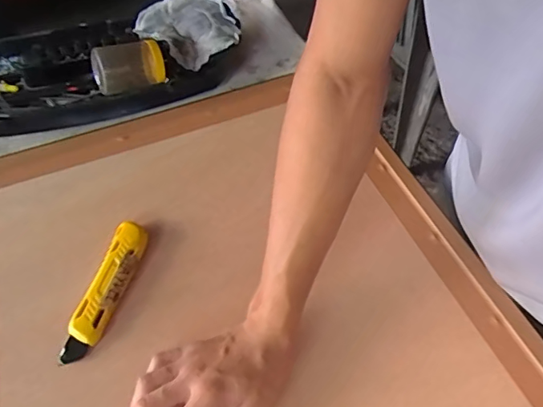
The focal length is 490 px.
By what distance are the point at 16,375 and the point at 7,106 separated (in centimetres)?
37.9

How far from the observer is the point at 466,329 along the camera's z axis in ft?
1.510

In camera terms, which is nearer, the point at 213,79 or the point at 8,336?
the point at 8,336

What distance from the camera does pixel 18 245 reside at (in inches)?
21.30

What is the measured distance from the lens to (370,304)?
48.2cm

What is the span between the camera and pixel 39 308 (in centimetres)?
49.8

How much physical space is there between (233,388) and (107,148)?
0.370 meters

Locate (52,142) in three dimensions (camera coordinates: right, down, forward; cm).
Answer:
(-27.7, -7.8, 64.1)

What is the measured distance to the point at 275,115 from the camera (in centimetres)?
63.0

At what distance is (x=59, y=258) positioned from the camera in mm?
540

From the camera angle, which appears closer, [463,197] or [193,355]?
[193,355]

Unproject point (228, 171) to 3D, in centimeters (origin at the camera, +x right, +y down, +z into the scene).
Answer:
(-5.1, -3.9, 59.9)

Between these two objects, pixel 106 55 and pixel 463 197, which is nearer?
pixel 463 197

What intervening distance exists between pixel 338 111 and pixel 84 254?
1.085ft

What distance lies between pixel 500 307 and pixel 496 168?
7.69 inches

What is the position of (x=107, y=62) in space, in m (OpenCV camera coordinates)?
(-0.206, -0.178, 0.629)

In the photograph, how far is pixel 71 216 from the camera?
1.889ft

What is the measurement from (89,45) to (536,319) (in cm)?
62.6

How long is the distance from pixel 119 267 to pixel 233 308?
0.397 feet

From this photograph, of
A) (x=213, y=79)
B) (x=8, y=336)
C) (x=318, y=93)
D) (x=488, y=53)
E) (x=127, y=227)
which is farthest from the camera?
(x=213, y=79)

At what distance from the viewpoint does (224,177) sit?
59.4 cm

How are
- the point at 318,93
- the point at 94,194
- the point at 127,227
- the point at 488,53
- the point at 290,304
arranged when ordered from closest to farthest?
the point at 488,53
the point at 318,93
the point at 290,304
the point at 127,227
the point at 94,194

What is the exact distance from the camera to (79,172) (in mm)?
614
